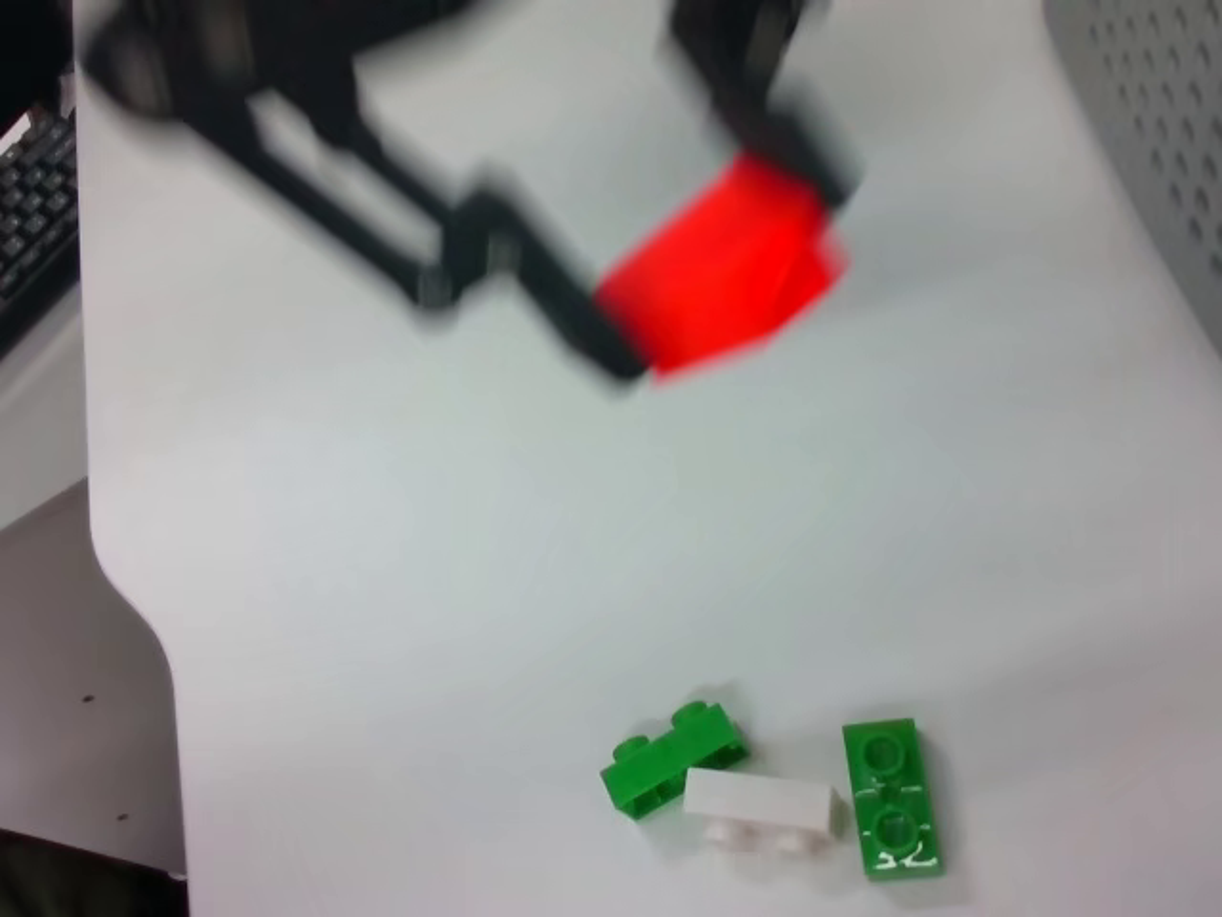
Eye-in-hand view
[request] In the picture, is the keyboard seen at (x=41, y=256) further left or further right than the white block seen at (x=791, y=816)?
[reply] Left.
[request] Along the camera's depth axis, is the keyboard seen at (x=41, y=256) farther or closer than the white block seen at (x=791, y=816)?
[reply] Farther.
[request] In this photo, would you say the white block seen at (x=791, y=816) is down or up from the keyboard seen at (x=41, y=256)?
[reply] Down.
